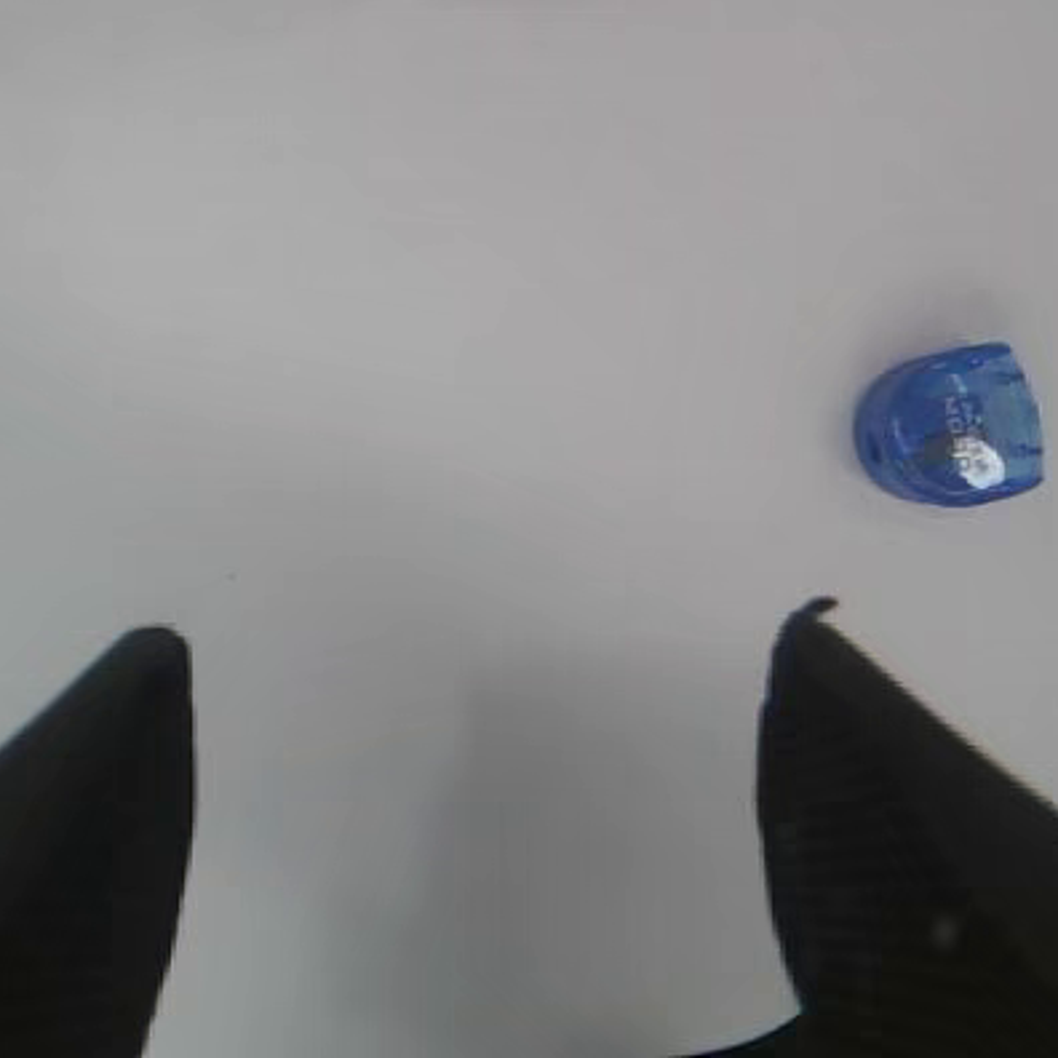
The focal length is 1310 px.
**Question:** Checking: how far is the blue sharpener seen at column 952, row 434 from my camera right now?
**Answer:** 12 inches.

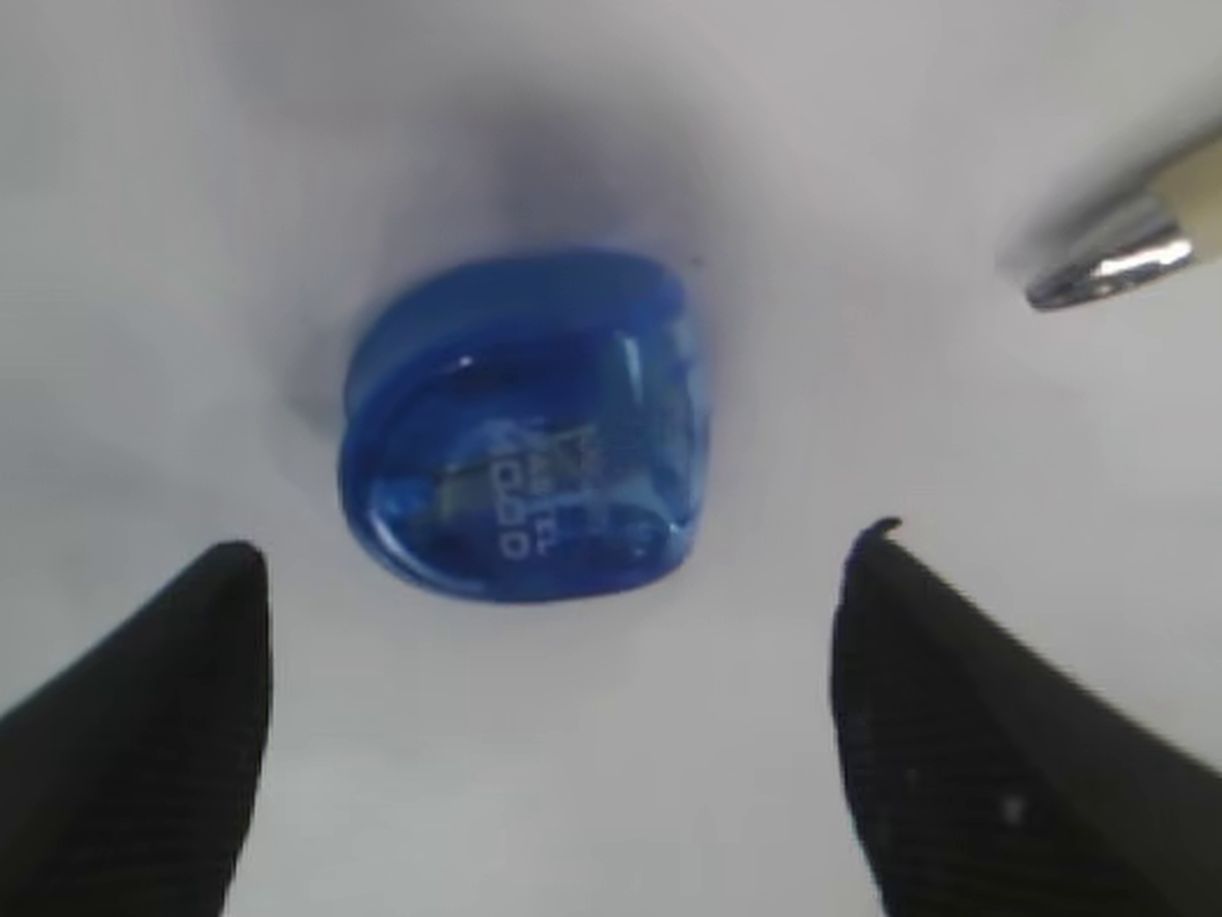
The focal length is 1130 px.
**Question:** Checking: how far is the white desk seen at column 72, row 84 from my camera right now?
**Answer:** 4 inches.

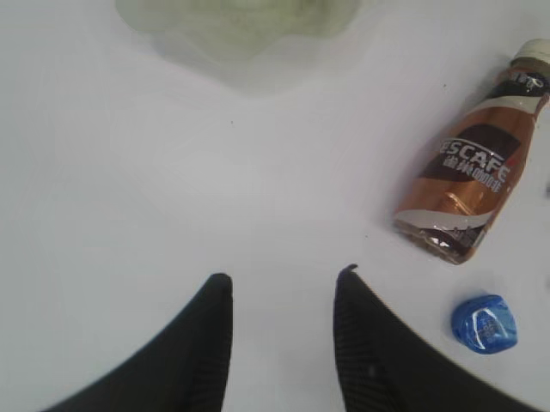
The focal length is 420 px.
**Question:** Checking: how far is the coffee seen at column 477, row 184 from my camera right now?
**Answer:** 11 inches.

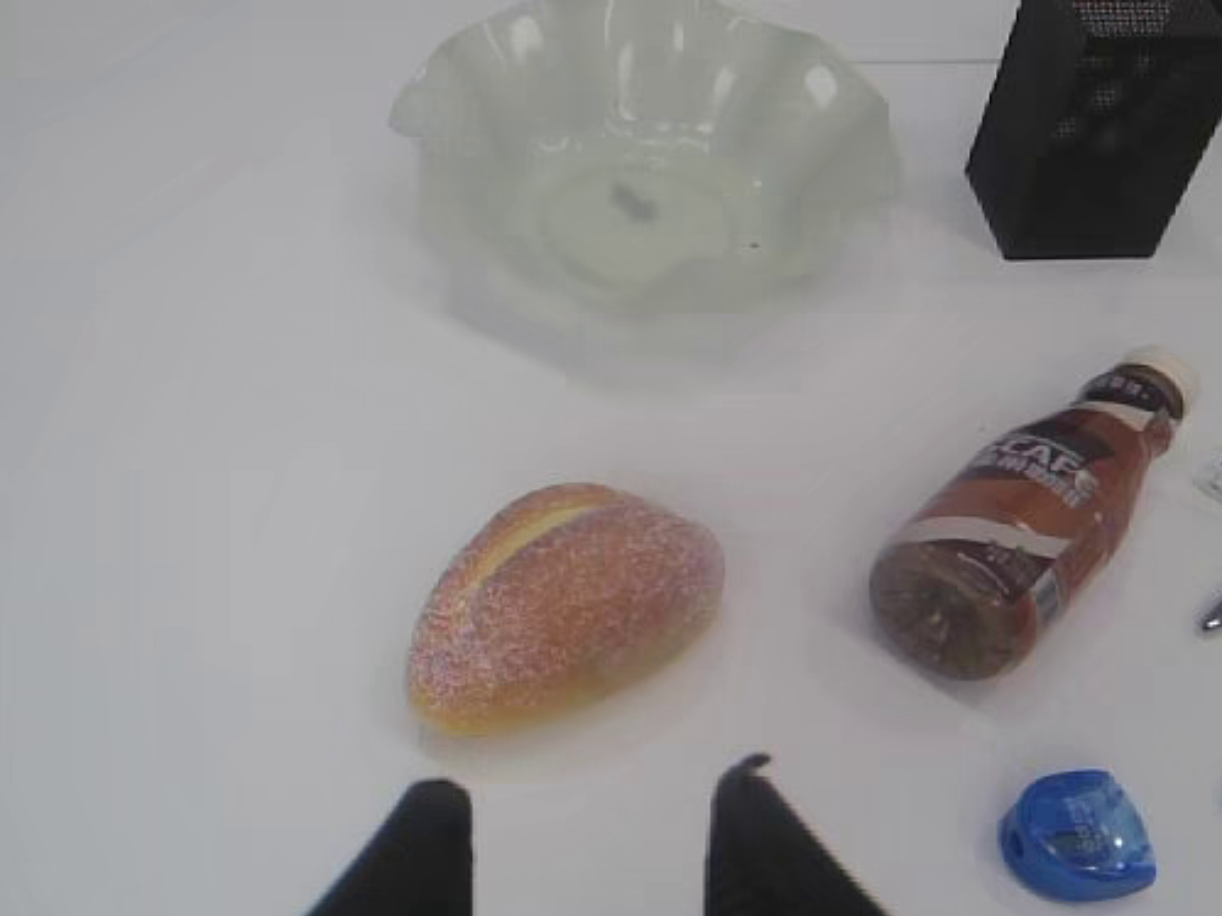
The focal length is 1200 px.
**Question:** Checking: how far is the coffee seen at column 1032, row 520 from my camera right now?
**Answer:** 15 inches.

